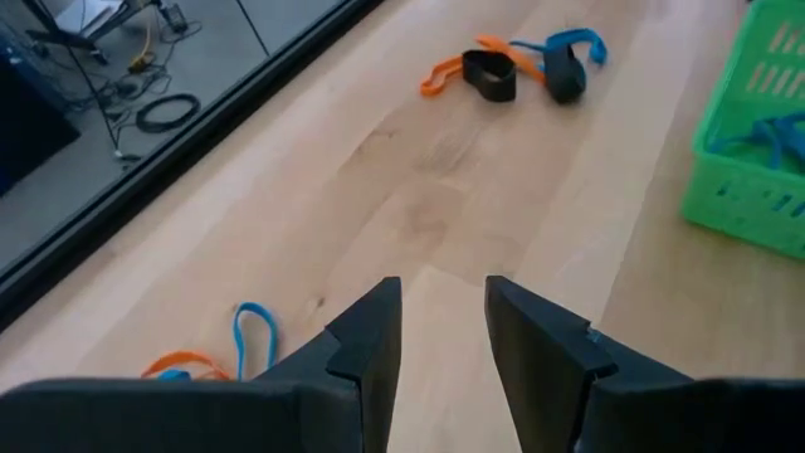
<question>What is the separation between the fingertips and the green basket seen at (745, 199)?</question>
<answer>16.9 centimetres.</answer>
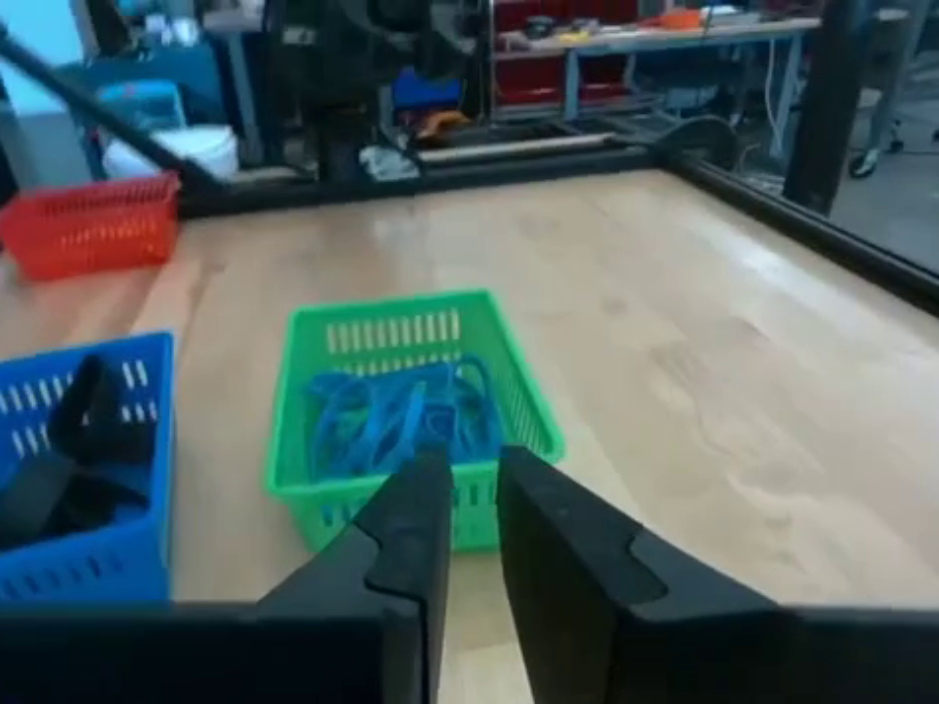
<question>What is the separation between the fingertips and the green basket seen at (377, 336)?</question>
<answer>25.4 centimetres.</answer>
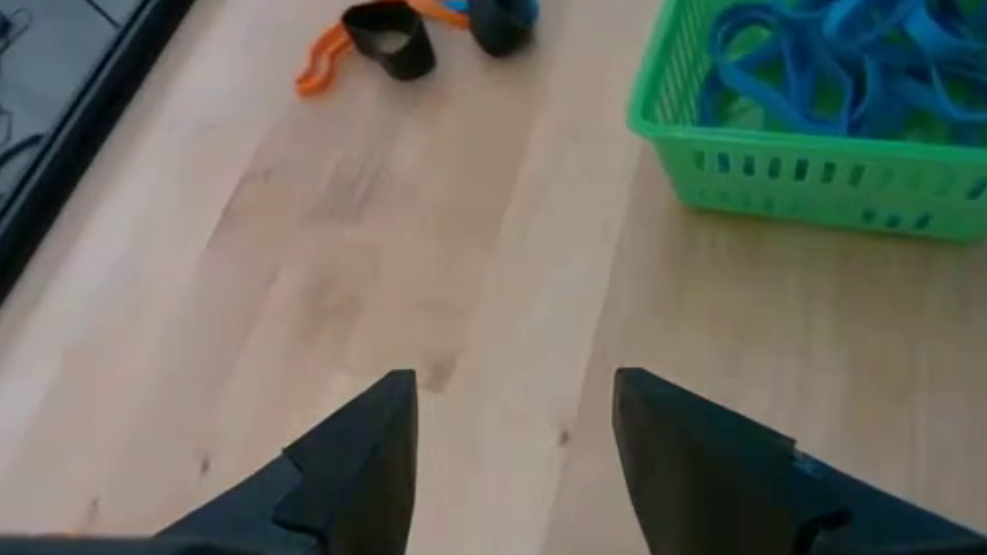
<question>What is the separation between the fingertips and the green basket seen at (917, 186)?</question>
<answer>13.9 centimetres.</answer>
